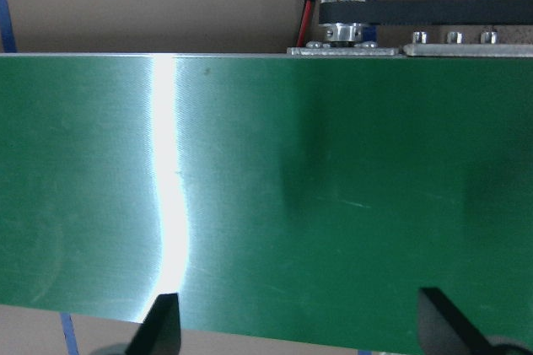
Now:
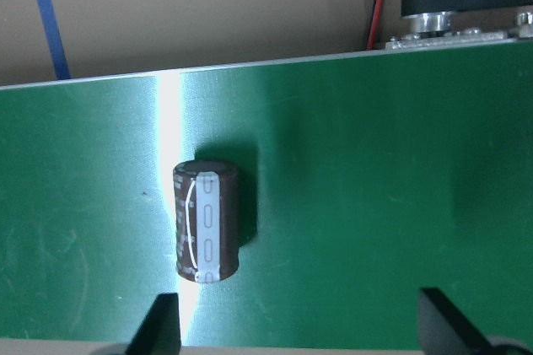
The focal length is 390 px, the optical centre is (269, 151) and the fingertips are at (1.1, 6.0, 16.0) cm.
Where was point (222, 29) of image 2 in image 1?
[160, 17]
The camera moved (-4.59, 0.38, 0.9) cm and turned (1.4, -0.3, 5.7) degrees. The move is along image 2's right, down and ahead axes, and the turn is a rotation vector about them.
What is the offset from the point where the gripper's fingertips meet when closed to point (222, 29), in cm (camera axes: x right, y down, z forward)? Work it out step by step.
Match in image 1: (160, 17)
Lens distortion: small
With the camera's turn undone = (160, 17) rotated by (-1.4, 0.3, -5.7) degrees = (151, 39)
Parallax in x = 151 - 222 = -71 px
Pixels from centre = 151 - 269 = -118 px
Depth = (focal length * move right - pixels from centre * move ahead) / parallax = (390 * (-4.59) - (-118) * 0.9) / (-71) = (-1790.1 - (-106.2)) / (-71) = -1683.9 / (-71) = 23.7 cm
Right of the camera = (x - centre x) * depth / focal length = (222 - 269) * 23.7 / 390 = -2.9 cm
Down from the camera = (y - centre y) * depth / focal length = (29 - 151) * 23.7 / 390 = -7.4 cm
Offset = (right, down, depth) - fingertips = (-2.9, -7.4, 23.7) - (1.1, 6.0, 16.0) = (-4.0, -13.4, 7.7) cm
If I closed now, would that point be between the fingertips? no
